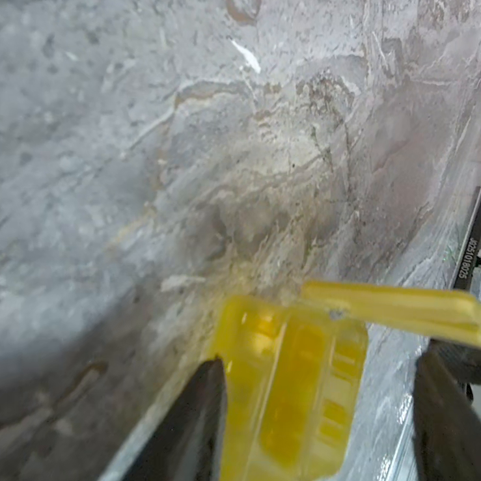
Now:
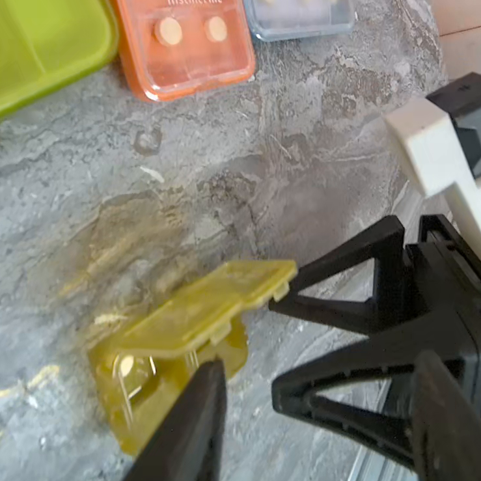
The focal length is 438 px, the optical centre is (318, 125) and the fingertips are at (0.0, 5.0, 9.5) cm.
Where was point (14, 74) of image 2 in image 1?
out of view
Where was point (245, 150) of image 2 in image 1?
[348, 47]
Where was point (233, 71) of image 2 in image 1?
out of view
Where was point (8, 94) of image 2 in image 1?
out of view
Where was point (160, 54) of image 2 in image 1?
out of view
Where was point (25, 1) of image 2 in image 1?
out of view
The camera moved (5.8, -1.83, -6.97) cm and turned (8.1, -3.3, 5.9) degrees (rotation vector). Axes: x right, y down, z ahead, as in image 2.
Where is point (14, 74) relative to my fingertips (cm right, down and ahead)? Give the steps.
Match in image 1: out of view, so can't triangulate
Depth ≈ 12.8 cm
Right of the camera = (x - centre x) × depth / focal length = (14 - 318) × 12.8 / 438 = -8.9 cm
Down from the camera = (y - centre y) × depth / focal length = (74 - 125) × 12.8 / 438 = -1.5 cm
Offset = (right, down, depth) - fingertips = (-8.9, -1.5, 12.8) - (0.0, 5.0, 9.5) = (-8.9, -6.5, 3.3) cm
Between the fingers? no
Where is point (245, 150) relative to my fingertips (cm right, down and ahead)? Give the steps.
Match in image 1: (348, 47)
Lens distortion: small
Corrected for the turn = (348, 47) rotated by (-8.1, 3.3, -5.9) degrees = (368, 105)
Shift in x = 368 - 245 = 123 px
Pixels from centre = 368 - 318 = 50 px
Depth = (focal length × move right - pixels from centre × move ahead) / shift = (438 × 5.8 - 50 × (-6.97)) / 123 = (2540.4 - (-348.5)) / 123 = 2888.9 / 123 = 23.5 cm
Right of the camera = (x - centre x) × depth / focal length = (245 - 318) × 23.5 / 438 = -3.9 cm
Down from the camera = (y - centre y) × depth / focal length = (150 - 125) × 23.5 / 438 = 1.3 cm
Offset = (right, down, depth) - fingertips = (-3.9, 1.3, 23.5) - (0.0, 5.0, 9.5) = (-3.9, -3.7, 14.0) cm
Between the fingers? no
